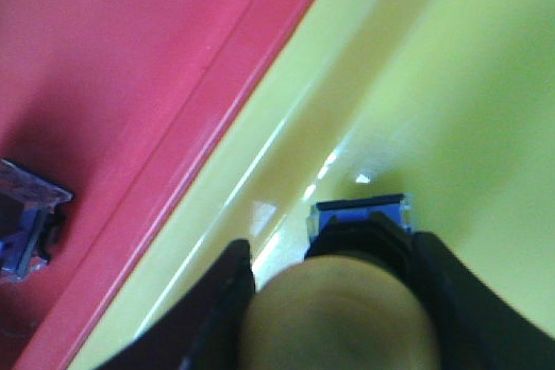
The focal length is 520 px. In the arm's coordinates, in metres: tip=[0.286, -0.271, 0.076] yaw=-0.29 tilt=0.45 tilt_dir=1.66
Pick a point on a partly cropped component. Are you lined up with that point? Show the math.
Partly cropped component: at (27, 220)
Spot straight below the gripper: (340, 278)
Error right in the picture ~ -0.106 m
Error up in the picture ~ 0.010 m
Picture right, in the arm's axes = (cos(yaw), sin(yaw)) = (cos(-0.29), sin(-0.29)) = (0.958, -0.286)
Picture up, in the arm's axes = (-sin(yaw), cos(yaw)) = (0.286, 0.958)
Move = error right * picture right + error up * picture up = -0.106 * (0.958, -0.286) + 0.010 * (0.286, 0.958) = (-0.099, 0.040) m
Goal = tip + move = (0.286, -0.271) + (-0.099, 0.040) = (0.187, -0.231) m
Length of the move = sqrt((-0.099)**2 + 0.040**2) = 0.107 m
Lined up (within 0.02 m)? 0.107 >= 0.02, so no
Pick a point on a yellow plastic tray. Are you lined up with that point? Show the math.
Yellow plastic tray: at (475, 67)
Spot straight below the gripper: (340, 278)
Error right in the picture ~ 0.035 m
Error up in the picture ~ 0.054 m
Picture right, in the arm's axes = (cos(yaw), sin(yaw)) = (cos(-0.29), sin(-0.29)) = (0.958, -0.286)
Picture up, in the arm's axes = (-sin(yaw), cos(yaw)) = (0.286, 0.958)
Move = error right * picture right + error up * picture up = 0.035 * (0.958, -0.286) + 0.054 * (0.286, 0.958) = (0.049, 0.042) m
Goal = tip + move = (0.286, -0.271) + (0.049, 0.042) = (0.335, -0.229) m
Length of the move = sqrt(0.049**2 + 0.042**2) = 0.065 m
Lined up (within 0.02 m)? 0.065 >= 0.02, so no
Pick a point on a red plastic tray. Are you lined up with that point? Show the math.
Red plastic tray: at (145, 9)
Spot straight below the gripper: (340, 278)
Error right in the picture ~ -0.076 m
Error up in the picture ~ 0.081 m
Picture right, in the arm's axes = (cos(yaw), sin(yaw)) = (cos(-0.29), sin(-0.29)) = (0.958, -0.286)
Picture up, in the arm's axes = (-sin(yaw), cos(yaw)) = (0.286, 0.958)
Move = error right * picture right + error up * picture up = -0.076 * (0.958, -0.286) + 0.081 * (0.286, 0.958) = (-0.050, 0.099) m
Goal = tip + move = (0.286, -0.271) + (-0.050, 0.099) = (0.236, -0.172) m
Length of the move = sqrt((-0.050)**2 + 0.099**2) = 0.111 m
Lined up (within 0.02 m)? 0.111 >= 0.02, so no
